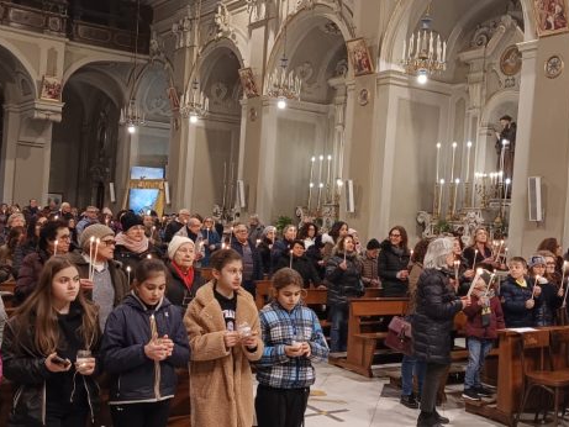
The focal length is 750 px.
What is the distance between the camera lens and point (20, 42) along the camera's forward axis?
22208 millimetres

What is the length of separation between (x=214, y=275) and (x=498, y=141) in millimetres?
12289

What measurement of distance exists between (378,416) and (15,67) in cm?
1982

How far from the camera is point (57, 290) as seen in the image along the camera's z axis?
3622 millimetres

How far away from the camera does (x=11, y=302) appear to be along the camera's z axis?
6.16 m

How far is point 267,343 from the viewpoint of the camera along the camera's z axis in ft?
13.6

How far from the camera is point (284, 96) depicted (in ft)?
51.6

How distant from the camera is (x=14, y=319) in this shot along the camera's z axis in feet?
12.0

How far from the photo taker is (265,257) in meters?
11.0

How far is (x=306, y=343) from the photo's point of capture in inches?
158

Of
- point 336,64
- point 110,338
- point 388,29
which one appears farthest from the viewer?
point 336,64

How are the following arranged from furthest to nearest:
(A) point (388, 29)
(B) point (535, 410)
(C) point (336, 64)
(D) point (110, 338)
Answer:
(C) point (336, 64), (A) point (388, 29), (B) point (535, 410), (D) point (110, 338)

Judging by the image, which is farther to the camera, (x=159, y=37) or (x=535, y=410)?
(x=159, y=37)

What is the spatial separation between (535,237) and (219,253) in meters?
8.29

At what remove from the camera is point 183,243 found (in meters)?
5.22

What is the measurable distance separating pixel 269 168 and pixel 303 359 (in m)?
14.4

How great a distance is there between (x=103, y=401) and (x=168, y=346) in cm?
83

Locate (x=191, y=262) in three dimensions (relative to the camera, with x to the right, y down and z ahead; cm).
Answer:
(-64, 34, 525)

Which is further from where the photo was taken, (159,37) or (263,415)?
(159,37)

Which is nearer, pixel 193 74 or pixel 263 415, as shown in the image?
pixel 263 415

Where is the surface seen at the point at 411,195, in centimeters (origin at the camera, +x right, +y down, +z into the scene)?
(259, -37, 1513)

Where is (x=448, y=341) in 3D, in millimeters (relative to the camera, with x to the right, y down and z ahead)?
(1318, 1026, 5938)

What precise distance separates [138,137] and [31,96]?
4055mm
